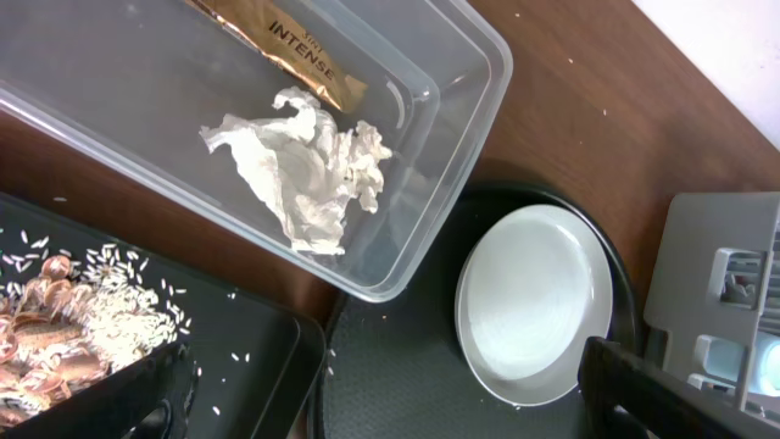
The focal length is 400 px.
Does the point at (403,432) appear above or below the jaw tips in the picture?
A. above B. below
B.

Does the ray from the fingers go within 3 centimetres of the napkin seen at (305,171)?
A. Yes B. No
B.

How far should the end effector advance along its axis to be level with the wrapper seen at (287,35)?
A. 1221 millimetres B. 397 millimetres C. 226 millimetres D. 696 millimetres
C.

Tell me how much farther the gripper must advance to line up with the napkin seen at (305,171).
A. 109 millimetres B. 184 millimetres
B.

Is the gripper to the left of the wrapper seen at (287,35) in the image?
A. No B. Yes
A.

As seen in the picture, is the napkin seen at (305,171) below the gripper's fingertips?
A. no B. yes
A.

